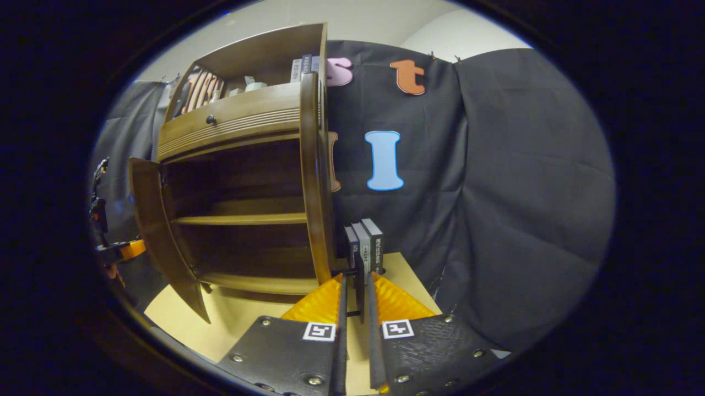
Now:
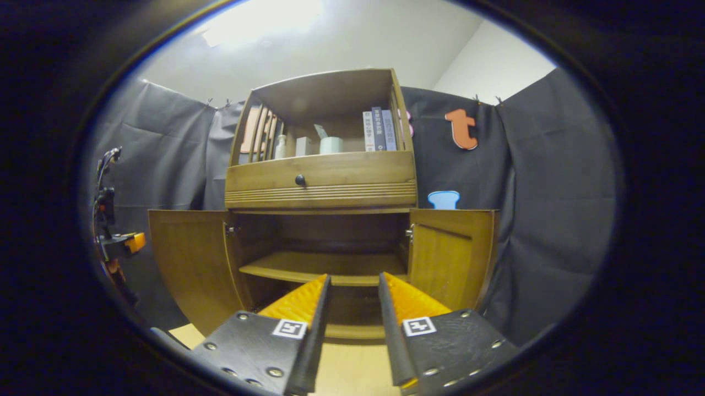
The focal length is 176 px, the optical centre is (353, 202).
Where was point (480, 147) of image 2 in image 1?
[427, 94]
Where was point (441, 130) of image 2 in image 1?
[384, 76]
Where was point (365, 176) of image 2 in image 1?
[268, 106]
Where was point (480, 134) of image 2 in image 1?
[429, 83]
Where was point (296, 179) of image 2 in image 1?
[207, 119]
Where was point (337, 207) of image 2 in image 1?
[241, 138]
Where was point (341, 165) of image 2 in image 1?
[249, 100]
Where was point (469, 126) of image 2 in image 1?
[417, 75]
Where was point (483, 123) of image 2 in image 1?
[434, 74]
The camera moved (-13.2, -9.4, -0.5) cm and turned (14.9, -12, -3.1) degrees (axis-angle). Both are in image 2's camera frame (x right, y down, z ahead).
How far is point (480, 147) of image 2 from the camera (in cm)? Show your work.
Same point in image 1: (427, 94)
Lens distortion: too large to triangulate
Depth ≈ 78.4 cm
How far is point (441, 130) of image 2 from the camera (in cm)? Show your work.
Same point in image 1: (384, 76)
Lens distortion: too large to triangulate
Depth ≈ 83.0 cm
